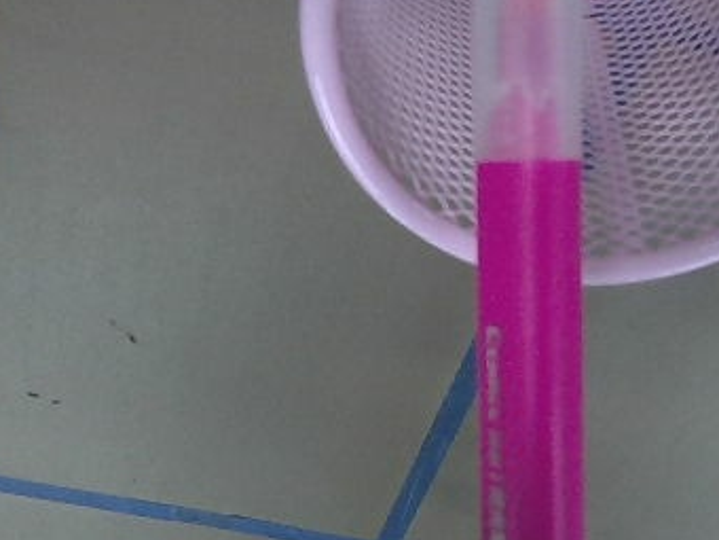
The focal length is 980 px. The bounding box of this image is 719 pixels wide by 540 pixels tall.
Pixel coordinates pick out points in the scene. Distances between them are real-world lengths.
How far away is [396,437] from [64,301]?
118mm

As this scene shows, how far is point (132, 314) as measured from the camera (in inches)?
12.26

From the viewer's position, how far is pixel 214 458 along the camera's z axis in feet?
1.172

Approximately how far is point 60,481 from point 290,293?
0.133 m

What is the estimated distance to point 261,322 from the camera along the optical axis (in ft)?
1.019

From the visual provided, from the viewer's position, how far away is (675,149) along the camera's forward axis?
175 mm

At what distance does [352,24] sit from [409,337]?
0.172 m

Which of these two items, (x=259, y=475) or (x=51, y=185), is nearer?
(x=51, y=185)

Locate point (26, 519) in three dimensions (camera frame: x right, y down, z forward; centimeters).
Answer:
(-12.7, 9.6, 39.0)

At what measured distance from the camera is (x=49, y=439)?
1.168ft

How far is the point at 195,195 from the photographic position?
279 millimetres

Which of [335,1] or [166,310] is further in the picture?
[166,310]

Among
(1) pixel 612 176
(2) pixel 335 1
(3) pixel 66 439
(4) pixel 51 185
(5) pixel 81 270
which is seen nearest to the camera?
(2) pixel 335 1

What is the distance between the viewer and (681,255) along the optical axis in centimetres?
15.8

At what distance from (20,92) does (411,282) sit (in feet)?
0.387

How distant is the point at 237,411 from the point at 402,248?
9.3cm

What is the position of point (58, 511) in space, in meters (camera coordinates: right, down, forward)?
(-0.114, 0.092, 0.385)

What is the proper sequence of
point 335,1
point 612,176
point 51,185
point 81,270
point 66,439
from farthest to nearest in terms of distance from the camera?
point 66,439
point 81,270
point 51,185
point 612,176
point 335,1

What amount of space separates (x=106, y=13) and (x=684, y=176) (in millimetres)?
146

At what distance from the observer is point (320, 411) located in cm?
33.7

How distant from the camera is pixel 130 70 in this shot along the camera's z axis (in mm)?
253

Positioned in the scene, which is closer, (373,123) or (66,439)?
(373,123)

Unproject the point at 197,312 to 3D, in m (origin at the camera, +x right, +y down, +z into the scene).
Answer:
(-0.049, 0.013, 0.309)
